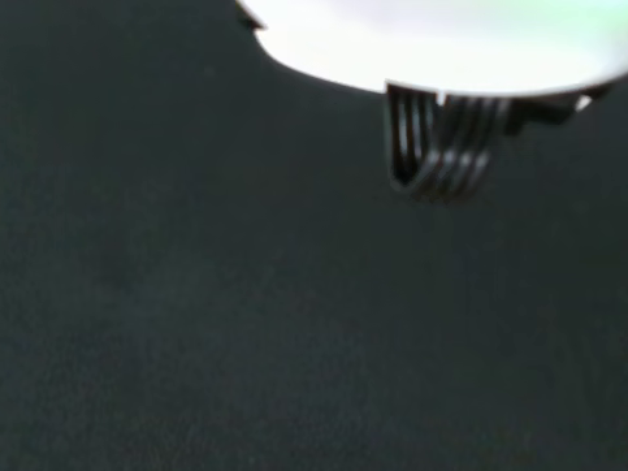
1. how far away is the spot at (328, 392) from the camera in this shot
35.2 cm
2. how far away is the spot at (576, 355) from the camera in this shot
32.7 cm
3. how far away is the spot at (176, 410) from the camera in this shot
37.1 cm
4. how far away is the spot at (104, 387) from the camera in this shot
38.4 cm
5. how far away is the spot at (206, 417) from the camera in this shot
36.6 cm
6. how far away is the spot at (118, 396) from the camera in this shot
38.0 cm
